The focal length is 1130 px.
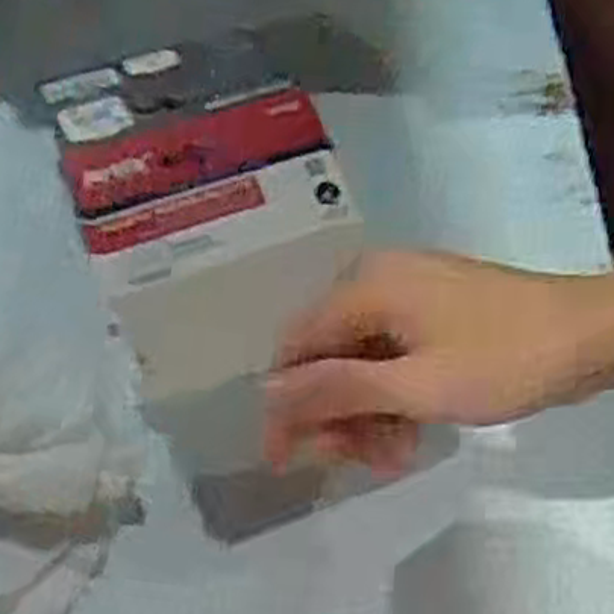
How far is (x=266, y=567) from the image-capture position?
17.26 inches

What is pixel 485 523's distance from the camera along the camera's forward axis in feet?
1.461

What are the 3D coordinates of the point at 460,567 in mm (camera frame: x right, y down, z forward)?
(58, 98, 437)

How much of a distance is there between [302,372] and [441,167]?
0.705 ft

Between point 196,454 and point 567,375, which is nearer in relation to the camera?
point 567,375

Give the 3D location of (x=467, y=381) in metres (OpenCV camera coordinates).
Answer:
(0.052, 0.024, 0.368)

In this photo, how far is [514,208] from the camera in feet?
1.807

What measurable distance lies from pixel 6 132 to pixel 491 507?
297mm

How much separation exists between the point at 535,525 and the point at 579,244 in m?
0.160

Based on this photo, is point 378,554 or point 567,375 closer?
point 567,375

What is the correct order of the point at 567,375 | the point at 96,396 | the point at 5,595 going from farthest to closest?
the point at 96,396
the point at 5,595
the point at 567,375

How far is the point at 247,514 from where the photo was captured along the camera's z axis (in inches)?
17.68

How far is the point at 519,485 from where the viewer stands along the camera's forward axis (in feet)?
1.481

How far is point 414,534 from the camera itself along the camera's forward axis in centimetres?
44.4

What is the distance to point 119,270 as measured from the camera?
42.7 centimetres

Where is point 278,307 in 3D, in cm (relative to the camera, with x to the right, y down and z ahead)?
(-1.1, 0.0, 45.3)

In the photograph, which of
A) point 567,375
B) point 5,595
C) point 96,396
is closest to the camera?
point 567,375

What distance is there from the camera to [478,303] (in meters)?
0.371

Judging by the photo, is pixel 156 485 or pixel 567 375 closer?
pixel 567 375

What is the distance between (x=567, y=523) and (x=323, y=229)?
147mm

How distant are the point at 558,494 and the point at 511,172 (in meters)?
0.176

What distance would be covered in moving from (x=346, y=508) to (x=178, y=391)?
8.2cm

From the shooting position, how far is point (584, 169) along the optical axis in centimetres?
55.1
